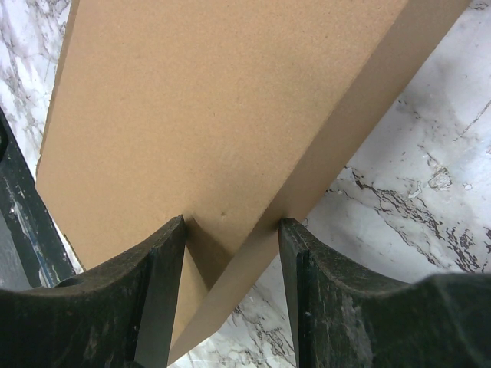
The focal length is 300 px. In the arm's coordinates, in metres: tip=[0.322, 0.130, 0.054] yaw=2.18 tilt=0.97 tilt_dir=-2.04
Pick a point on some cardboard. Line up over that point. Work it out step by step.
Cardboard: pixel (219, 113)
Where the gripper would land: (233, 222)
Gap right in the image ≈ 0.004 m
Gap up in the image ≈ 0.051 m
Image right, in the arm's axes = (cos(yaw), sin(yaw)) = (cos(2.18), sin(2.18)) = (-0.572, 0.820)
Image up, in the arm's axes = (-sin(yaw), cos(yaw)) = (-0.820, -0.572)
Move = gap right × image right + gap up × image up = 0.004 × (-0.572, 0.820) + 0.051 × (-0.820, -0.572) = (-0.044, -0.026) m
Goal = tip + move = (0.322, 0.130) + (-0.044, -0.026) = (0.278, 0.104) m
Length of the move = √((-0.044)² + (-0.026)²) = 0.051 m
Lined up before the move (within 0.02 m)? 0.051 ≥ 0.02, so no
